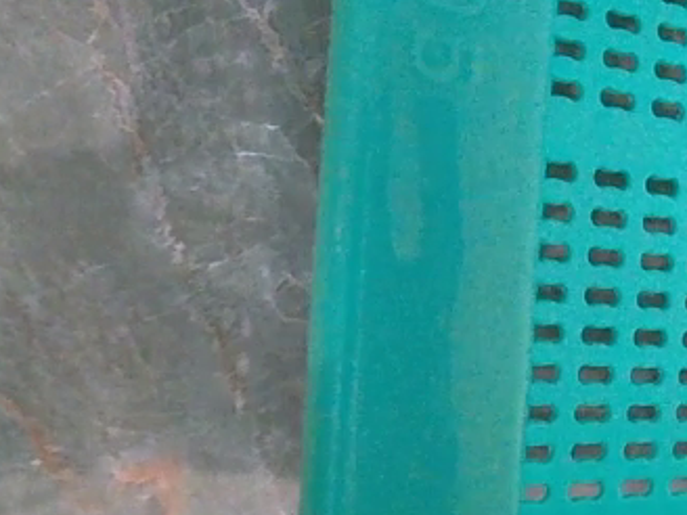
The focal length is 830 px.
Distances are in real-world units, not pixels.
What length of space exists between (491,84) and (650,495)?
146 mm

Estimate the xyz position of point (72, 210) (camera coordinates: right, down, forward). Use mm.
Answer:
(-55, -9, 172)

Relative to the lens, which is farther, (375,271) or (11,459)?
(11,459)

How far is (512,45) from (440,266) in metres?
0.019

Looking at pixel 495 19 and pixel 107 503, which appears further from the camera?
pixel 107 503

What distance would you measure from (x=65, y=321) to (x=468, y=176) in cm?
12.8

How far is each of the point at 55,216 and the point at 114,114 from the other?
24 mm

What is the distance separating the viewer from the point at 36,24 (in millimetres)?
168

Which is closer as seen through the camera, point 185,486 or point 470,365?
point 470,365

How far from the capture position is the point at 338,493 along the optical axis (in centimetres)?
6.2

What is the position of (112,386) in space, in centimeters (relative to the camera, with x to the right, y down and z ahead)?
(-4.8, 2.7, 17.6)

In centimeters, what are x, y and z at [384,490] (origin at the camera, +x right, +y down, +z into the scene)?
(0.3, 1.8, 6.3)

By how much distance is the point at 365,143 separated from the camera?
0.064 meters

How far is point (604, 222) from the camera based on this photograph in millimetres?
183

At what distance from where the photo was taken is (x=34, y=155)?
0.554 feet

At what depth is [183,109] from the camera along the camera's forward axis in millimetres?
177

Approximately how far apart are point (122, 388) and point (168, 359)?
1.1 cm

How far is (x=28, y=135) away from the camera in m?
0.168

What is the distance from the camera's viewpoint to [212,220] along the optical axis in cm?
18.0

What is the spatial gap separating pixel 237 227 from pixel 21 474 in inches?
2.66

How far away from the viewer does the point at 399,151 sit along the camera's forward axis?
64mm
